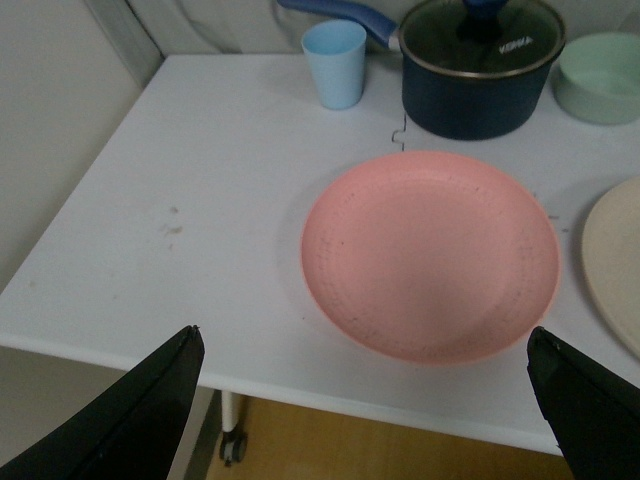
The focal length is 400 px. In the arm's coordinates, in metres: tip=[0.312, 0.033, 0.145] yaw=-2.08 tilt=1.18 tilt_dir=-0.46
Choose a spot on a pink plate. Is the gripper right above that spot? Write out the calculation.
Pink plate: pixel (430, 255)
Spot straight below the gripper: (364, 471)
Offset right in the picture ≈ 0.075 m
Offset up in the picture ≈ 0.182 m
Picture right, in the arm's axes = (cos(yaw), sin(yaw)) = (cos(-2.08), sin(-2.08)) = (-0.487, -0.873)
Picture up, in the arm's axes = (-sin(yaw), cos(yaw)) = (0.873, -0.487)
Move = offset right × picture right + offset up × picture up = 0.075 × (-0.487, -0.873) + 0.182 × (0.873, -0.487) = (0.122, -0.154) m
Goal = tip + move = (0.312, 0.033) + (0.122, -0.154) = (0.434, -0.121) m
Distance to move = √(0.122² + (-0.154)²) = 0.196 m
Lined up (within 0.02 m)? 0.196 ≥ 0.02, so no
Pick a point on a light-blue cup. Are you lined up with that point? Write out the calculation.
Light-blue cup: pixel (334, 62)
Spot straight below the gripper: (364, 471)
Offset right in the picture ≈ -0.009 m
Offset up in the picture ≈ 0.403 m
Picture right, in the arm's axes = (cos(yaw), sin(yaw)) = (cos(-2.08), sin(-2.08)) = (-0.487, -0.873)
Picture up, in the arm's axes = (-sin(yaw), cos(yaw)) = (0.873, -0.487)
Move = offset right × picture right + offset up × picture up = -0.009 × (-0.487, -0.873) + 0.403 × (0.873, -0.487) = (0.356, -0.188) m
Goal = tip + move = (0.312, 0.033) + (0.356, -0.188) = (0.668, -0.155) m
Distance to move = √(0.356² + (-0.188)²) = 0.403 m
Lined up (within 0.02 m)? 0.403 ≥ 0.02, so no
